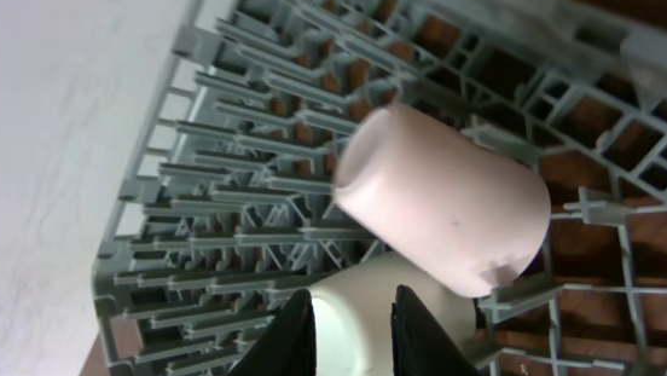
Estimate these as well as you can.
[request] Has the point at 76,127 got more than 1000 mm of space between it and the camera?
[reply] no
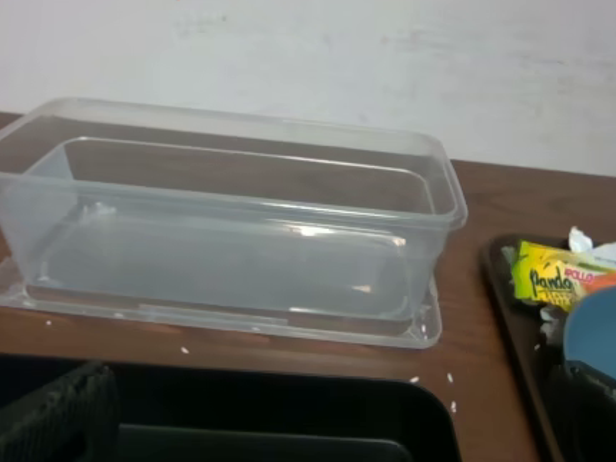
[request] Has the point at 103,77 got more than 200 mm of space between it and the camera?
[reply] yes
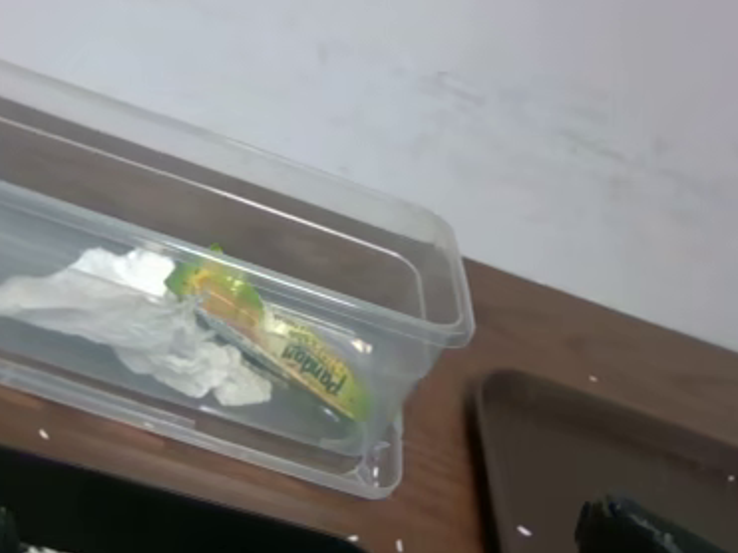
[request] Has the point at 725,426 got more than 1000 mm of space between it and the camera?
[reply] no
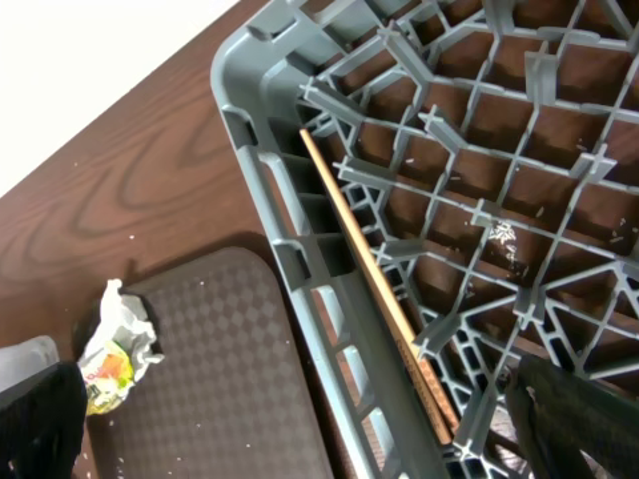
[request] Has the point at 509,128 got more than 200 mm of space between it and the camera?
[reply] yes
